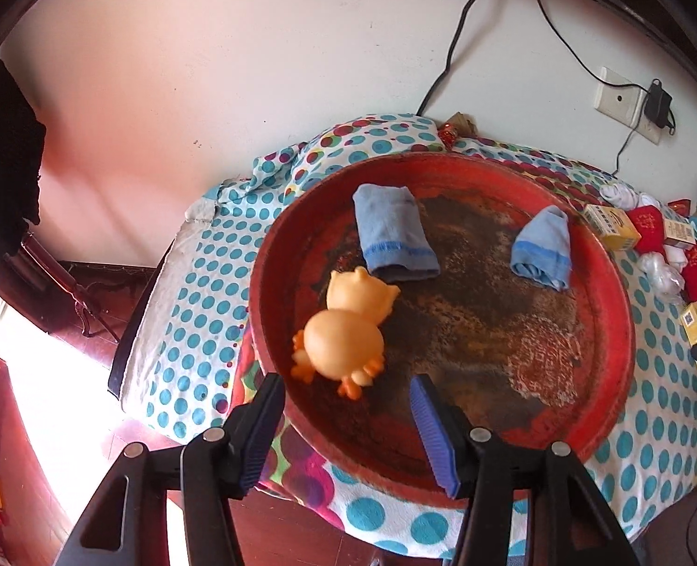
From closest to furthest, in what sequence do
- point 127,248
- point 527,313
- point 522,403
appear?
point 522,403
point 527,313
point 127,248

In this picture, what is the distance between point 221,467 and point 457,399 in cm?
16.1

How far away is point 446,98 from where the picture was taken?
0.357m

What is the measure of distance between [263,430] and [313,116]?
0.483 meters

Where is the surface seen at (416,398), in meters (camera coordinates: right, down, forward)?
(0.027, 0.045, 0.103)

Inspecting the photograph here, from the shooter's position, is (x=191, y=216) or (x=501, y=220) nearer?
(x=501, y=220)

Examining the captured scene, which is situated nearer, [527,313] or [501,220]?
[527,313]

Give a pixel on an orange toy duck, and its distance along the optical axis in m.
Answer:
[347,334], 0.166 m

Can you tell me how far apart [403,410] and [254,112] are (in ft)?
1.690

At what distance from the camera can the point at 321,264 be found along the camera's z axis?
253mm

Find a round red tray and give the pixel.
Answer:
(622, 316)

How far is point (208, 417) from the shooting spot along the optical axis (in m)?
0.314

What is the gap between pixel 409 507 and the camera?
0.445 ft

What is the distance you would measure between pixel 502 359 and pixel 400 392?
82mm

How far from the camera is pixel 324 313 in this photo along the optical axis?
177 mm

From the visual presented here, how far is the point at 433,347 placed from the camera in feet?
0.654

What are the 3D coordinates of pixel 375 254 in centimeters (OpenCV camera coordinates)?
(2.0, -2.2, 21.6)

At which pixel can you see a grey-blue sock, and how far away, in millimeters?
(393, 232), 223 millimeters

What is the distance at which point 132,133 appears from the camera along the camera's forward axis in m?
0.469

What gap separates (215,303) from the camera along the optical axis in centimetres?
42.1
